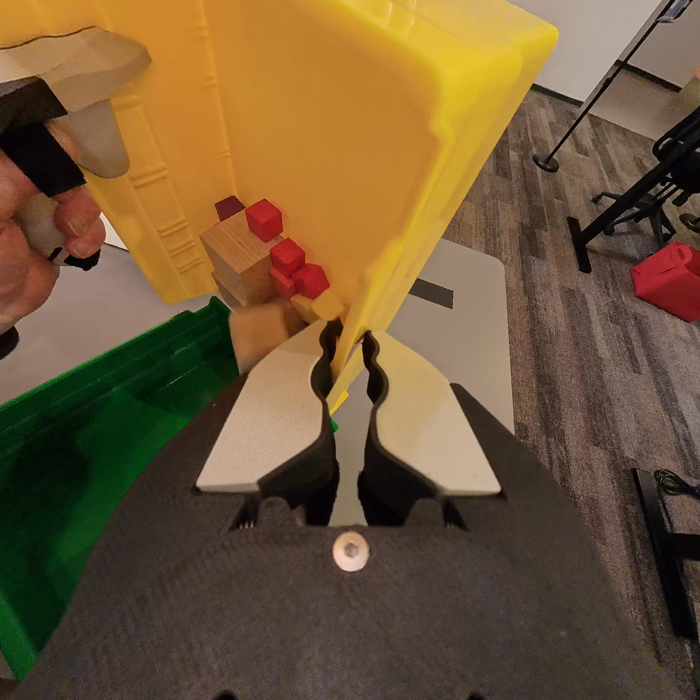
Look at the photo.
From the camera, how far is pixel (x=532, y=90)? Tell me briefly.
Along the camera's viewing axis, pixel (x=532, y=90) is 341.9 cm out.

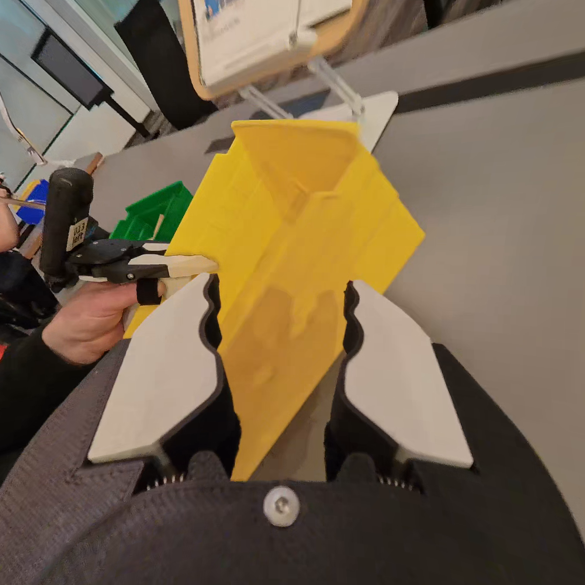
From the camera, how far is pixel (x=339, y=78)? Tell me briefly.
Along the camera's viewing axis, pixel (x=339, y=78) is 41.7 cm out.

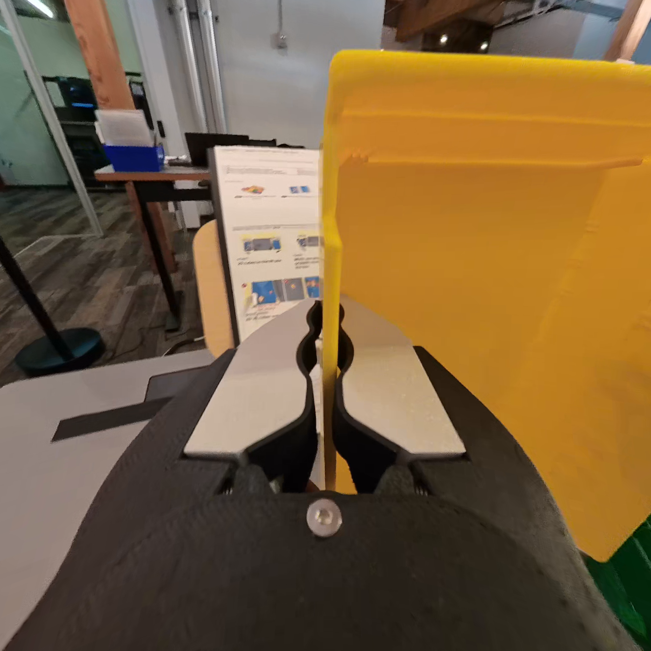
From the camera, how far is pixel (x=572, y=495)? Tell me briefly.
Along the camera's viewing axis, pixel (x=572, y=495) is 22.0 cm out.

